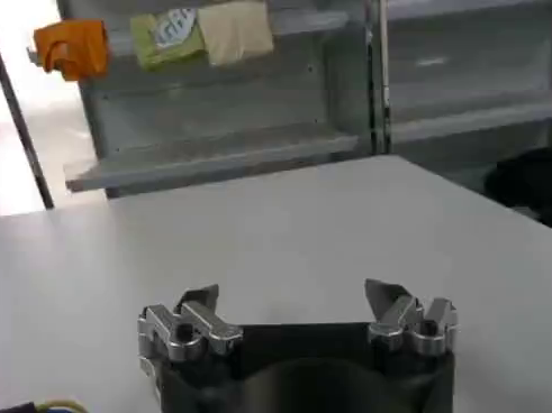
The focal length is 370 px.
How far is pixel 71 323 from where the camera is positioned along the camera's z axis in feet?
0.938

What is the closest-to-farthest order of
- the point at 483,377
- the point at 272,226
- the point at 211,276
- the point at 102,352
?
the point at 483,377 → the point at 102,352 → the point at 211,276 → the point at 272,226

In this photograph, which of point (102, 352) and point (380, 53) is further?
point (380, 53)

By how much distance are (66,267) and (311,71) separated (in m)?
1.293

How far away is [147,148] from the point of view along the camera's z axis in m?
1.440

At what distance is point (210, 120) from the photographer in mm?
1484

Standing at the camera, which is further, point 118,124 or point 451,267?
point 118,124

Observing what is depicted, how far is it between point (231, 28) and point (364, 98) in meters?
0.435

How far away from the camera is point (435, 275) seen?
0.277 metres

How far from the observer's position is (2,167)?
170.5cm

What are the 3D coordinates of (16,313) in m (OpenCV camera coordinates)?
(-0.219, 0.091, 0.310)

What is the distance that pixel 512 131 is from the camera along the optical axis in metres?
1.629

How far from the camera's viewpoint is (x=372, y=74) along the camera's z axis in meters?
1.027

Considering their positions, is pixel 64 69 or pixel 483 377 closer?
pixel 483 377

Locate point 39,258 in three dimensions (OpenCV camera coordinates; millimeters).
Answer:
(-264, 58, 411)

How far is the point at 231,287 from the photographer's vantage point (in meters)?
0.307

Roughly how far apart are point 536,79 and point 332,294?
1854 mm

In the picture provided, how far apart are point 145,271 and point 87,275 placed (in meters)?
0.061

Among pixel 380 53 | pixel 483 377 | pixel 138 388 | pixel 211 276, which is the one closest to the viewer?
pixel 483 377

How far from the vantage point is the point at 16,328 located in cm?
28.9

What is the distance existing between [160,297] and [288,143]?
0.960 meters

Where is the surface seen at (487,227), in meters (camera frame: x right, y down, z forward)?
(0.197, 0.019, 0.334)

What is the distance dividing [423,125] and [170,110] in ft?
3.099
